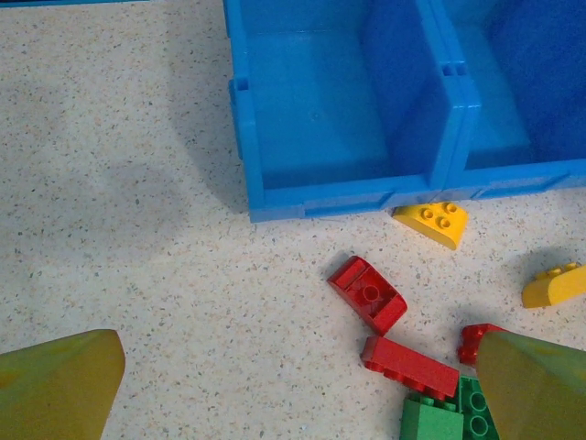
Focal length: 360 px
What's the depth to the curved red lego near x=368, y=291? 28.8 cm.
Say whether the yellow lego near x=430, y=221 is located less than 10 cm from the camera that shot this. No.
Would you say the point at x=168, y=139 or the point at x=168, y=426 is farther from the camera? The point at x=168, y=139.
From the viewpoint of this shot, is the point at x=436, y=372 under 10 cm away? No.
